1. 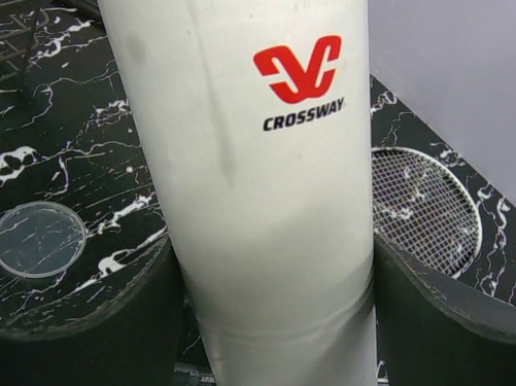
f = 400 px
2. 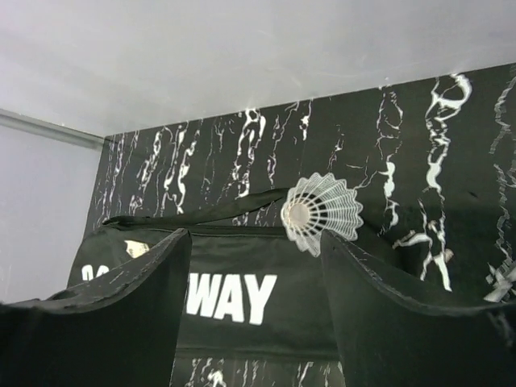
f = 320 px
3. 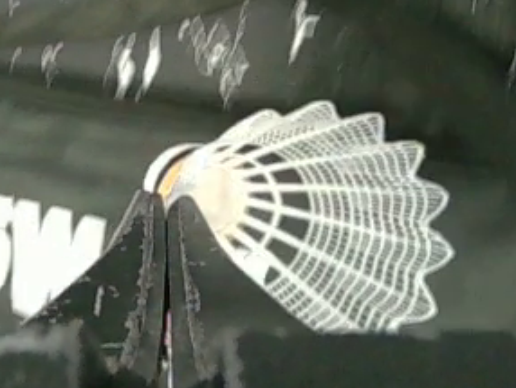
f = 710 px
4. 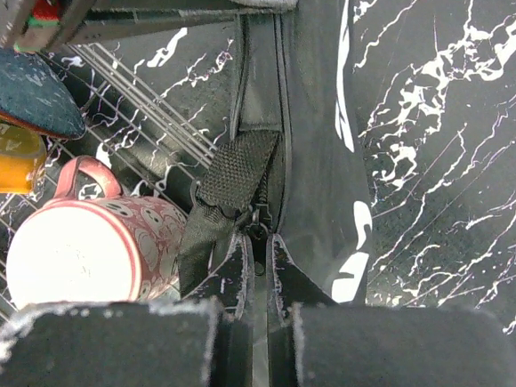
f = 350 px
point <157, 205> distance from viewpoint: 28.9 cm
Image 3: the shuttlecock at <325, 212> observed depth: 19.1 cm
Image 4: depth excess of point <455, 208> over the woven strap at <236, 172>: 18.4 cm
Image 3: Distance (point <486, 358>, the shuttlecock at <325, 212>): 15.5 cm
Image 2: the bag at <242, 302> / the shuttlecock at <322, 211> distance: 14.5 cm
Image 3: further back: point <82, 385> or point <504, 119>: Point <504, 119>
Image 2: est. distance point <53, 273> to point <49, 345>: 82.1 cm
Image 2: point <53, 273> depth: 72.4 cm
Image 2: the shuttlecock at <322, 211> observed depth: 25.5 cm
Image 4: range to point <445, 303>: 32.8 cm
